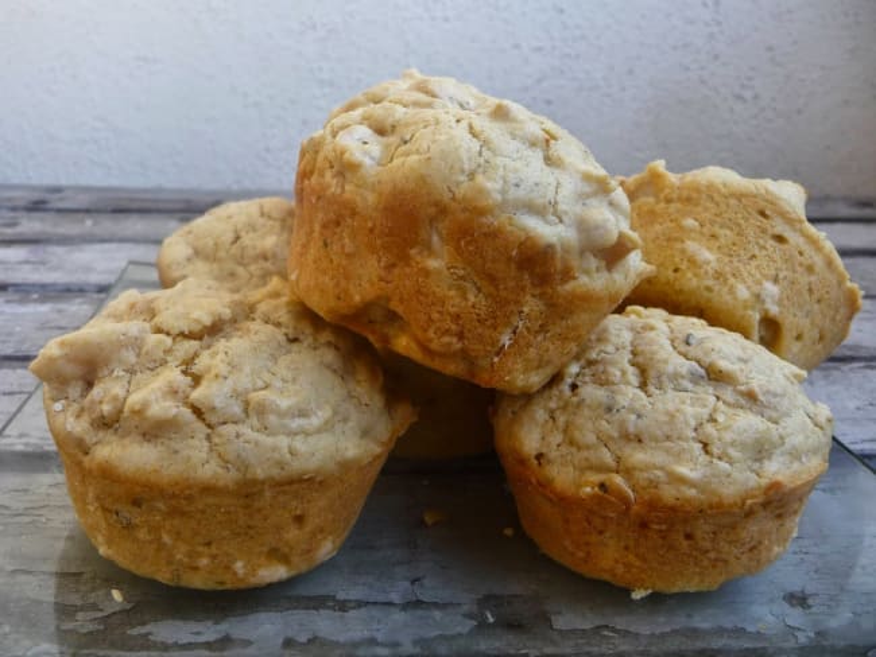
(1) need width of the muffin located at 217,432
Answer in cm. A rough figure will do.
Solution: 7cm
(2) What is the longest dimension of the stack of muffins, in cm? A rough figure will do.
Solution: 16cm
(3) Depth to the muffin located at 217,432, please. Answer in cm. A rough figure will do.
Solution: 27cm
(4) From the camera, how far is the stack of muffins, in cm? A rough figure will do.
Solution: 27cm
